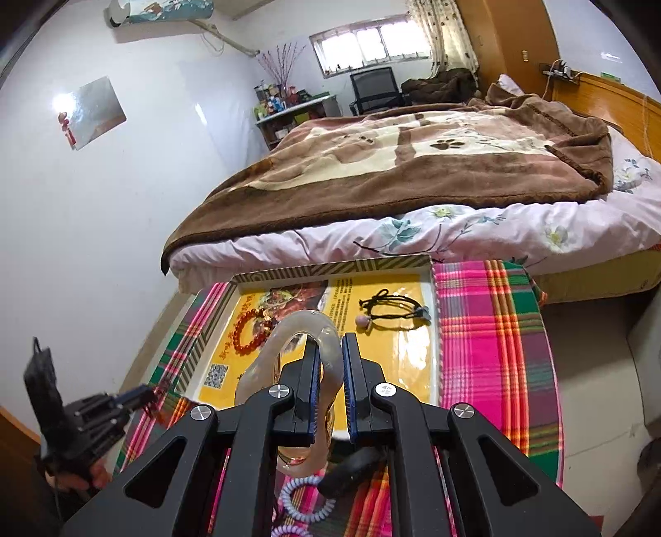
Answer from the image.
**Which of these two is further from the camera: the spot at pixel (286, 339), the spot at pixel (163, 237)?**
The spot at pixel (163, 237)

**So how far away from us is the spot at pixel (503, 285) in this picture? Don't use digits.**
Twenty-eight centimetres

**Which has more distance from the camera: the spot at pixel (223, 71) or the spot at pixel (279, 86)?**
The spot at pixel (279, 86)

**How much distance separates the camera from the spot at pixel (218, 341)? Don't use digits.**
Thirty-seven centimetres

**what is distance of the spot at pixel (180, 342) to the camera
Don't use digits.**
Forty centimetres

